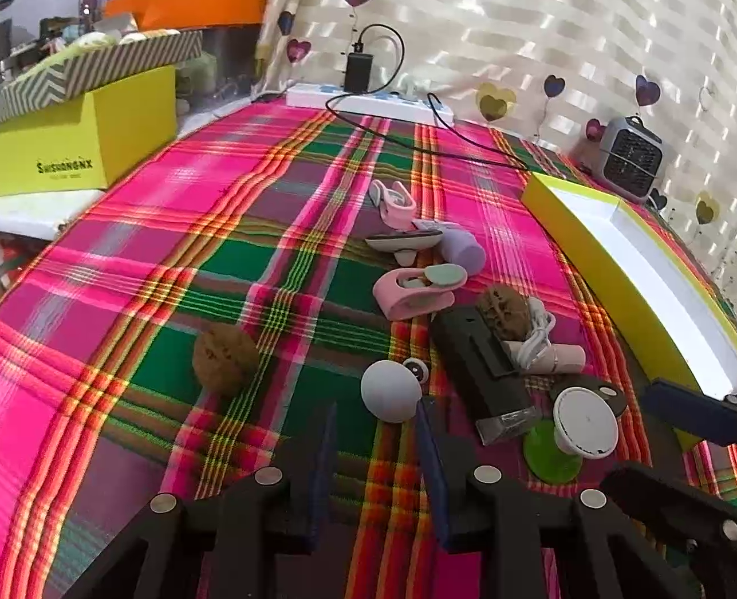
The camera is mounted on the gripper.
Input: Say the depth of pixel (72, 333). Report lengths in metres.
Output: I'd say 0.142 metres.
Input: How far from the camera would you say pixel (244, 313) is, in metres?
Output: Around 0.170 metres.
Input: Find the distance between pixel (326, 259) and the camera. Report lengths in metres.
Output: Estimated at 0.209 metres.
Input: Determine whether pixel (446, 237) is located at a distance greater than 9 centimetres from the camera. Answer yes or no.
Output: yes
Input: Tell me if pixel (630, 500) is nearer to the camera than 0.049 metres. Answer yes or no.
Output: no
